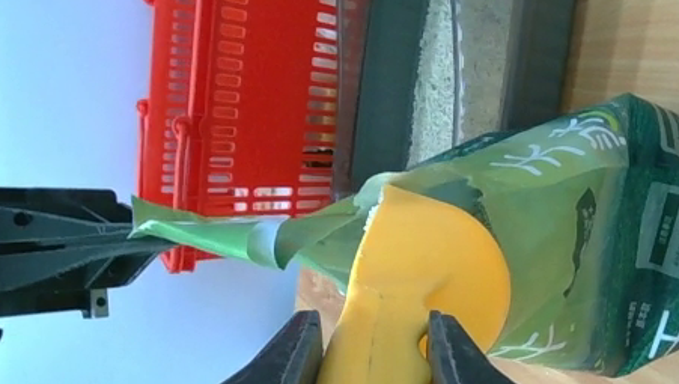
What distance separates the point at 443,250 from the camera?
6.87 inches

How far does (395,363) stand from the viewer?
0.381ft

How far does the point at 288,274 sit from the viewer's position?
1.076 meters

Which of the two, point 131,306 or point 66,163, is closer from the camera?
point 66,163

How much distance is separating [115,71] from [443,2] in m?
0.481

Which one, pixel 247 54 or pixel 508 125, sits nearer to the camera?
pixel 508 125

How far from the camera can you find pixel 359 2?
0.668m

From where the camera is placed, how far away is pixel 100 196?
40.2cm

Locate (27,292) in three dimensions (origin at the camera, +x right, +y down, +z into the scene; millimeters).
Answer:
(-173, 57, 363)

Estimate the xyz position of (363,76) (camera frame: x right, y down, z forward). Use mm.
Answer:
(26, -119, 685)

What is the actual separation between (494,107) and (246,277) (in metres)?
0.668

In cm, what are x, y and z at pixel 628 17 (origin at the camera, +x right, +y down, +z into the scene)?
(20.1, -12.1, 44.9)

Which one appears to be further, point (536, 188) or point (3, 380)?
point (3, 380)

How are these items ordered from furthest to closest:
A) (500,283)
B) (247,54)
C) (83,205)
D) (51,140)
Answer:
1. (51,140)
2. (247,54)
3. (83,205)
4. (500,283)

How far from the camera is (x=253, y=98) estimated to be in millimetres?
666

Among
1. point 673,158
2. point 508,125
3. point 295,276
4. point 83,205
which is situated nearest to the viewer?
point 673,158

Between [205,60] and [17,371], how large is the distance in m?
0.597

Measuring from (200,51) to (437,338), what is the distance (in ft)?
1.811

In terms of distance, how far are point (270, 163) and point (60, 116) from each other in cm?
37.6

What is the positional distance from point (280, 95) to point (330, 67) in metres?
0.064

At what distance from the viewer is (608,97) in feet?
1.509

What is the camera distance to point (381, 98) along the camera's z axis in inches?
27.41

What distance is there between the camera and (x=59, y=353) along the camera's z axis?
37.70 inches
